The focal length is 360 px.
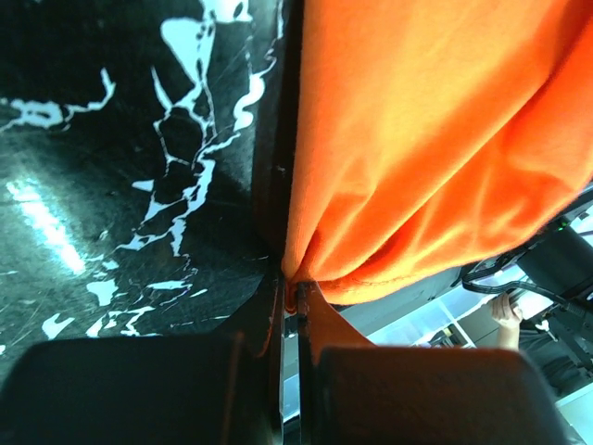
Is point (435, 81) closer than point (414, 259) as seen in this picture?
Yes

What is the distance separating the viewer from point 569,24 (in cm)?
11.2

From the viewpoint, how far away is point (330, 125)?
0.091 metres

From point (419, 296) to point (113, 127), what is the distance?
0.320 m

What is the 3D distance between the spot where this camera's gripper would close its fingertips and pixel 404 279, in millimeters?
77

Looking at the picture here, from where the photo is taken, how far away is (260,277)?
14.7cm

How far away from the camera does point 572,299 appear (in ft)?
1.072

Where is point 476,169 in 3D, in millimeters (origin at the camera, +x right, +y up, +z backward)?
(79, 25, -158)

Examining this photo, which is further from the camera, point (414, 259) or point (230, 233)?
point (414, 259)

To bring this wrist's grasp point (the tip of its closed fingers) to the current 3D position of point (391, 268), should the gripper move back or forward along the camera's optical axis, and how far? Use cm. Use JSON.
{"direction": "forward", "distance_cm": 2.3}

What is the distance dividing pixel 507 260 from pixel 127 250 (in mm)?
370

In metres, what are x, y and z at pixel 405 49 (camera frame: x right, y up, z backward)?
(0.026, 0.042, -0.085)

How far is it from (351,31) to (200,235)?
0.220 feet

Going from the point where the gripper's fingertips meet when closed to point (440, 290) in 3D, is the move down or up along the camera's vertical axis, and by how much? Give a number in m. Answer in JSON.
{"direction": "down", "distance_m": 0.047}

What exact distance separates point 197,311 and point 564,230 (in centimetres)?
37.0

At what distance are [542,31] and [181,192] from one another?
0.381 feet

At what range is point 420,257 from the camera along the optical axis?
180mm

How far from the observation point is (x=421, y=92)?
0.101m

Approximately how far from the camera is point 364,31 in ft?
0.247

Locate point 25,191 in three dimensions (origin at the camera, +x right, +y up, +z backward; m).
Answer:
(-0.052, 0.007, -0.068)

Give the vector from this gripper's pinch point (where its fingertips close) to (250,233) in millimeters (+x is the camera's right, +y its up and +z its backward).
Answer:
(-14, 17, 30)

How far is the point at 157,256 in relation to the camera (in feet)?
0.341

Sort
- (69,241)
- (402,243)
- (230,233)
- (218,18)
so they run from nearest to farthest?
1. (218,18)
2. (69,241)
3. (230,233)
4. (402,243)

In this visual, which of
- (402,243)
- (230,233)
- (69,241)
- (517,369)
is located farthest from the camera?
(402,243)

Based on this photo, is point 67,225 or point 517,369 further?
point 67,225

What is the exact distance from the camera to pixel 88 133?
0.215 ft
